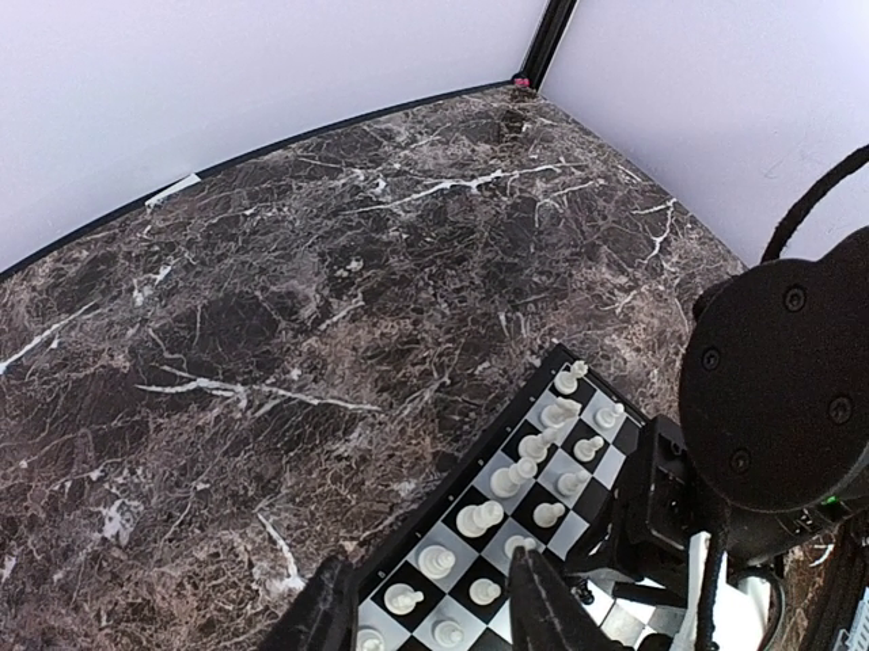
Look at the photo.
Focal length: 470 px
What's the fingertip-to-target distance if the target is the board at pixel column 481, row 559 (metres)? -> 0.184 metres
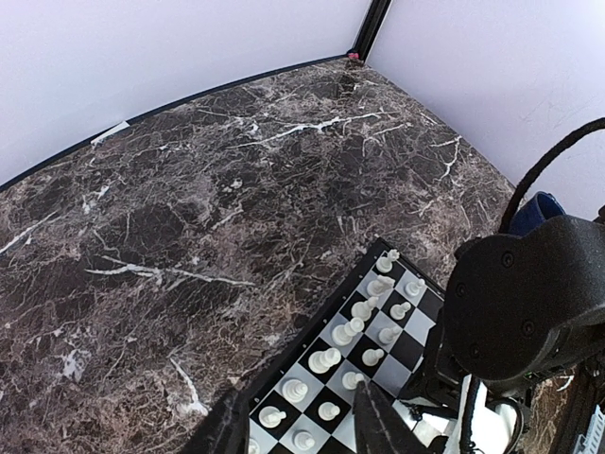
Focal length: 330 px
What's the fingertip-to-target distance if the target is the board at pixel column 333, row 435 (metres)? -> 0.185 metres
